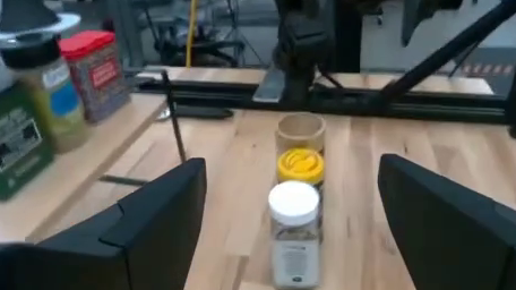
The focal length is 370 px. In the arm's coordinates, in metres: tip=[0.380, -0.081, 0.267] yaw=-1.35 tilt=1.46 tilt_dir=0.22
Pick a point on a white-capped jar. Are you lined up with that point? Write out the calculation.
White-capped jar: pixel (294, 232)
Where the gripper would land, going straight down: below the picture
Gap right in the picture ≈ 0.009 m
Gap up in the picture ≈ 0.156 m
Picture right, in the arm's axes = (cos(yaw), sin(yaw)) = (cos(-1.35), sin(-1.35)) = (0.219, -0.976)
Picture up, in the arm's axes = (-sin(yaw), cos(yaw)) = (0.976, 0.219)
Move = gap right × picture right + gap up × picture up = 0.009 × (0.219, -0.976) + 0.156 × (0.976, 0.219) = (0.154, 0.025) m
New position = tip + move = (0.380, -0.081) + (0.154, 0.025) = (0.534, -0.056) m
Distance to move = √(0.154² + 0.025²) = 0.156 m
Lined up (within 0.02 m)? 0.156 ≥ 0.02, so no
